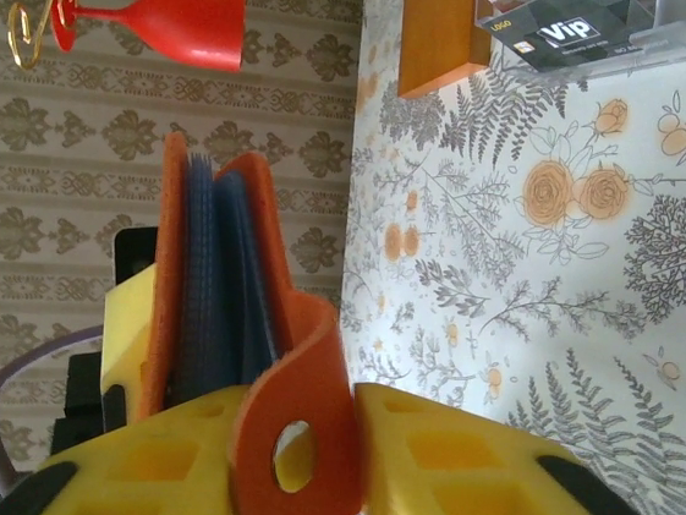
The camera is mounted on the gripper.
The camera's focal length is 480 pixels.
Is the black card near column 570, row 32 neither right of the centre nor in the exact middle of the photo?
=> no
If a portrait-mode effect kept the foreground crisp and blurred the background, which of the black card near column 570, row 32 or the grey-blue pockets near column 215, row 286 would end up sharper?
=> the grey-blue pockets
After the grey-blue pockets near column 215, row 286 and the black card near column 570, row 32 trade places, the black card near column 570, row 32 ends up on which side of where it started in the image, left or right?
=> left
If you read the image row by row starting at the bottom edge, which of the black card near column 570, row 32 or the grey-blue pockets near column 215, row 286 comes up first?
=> the grey-blue pockets
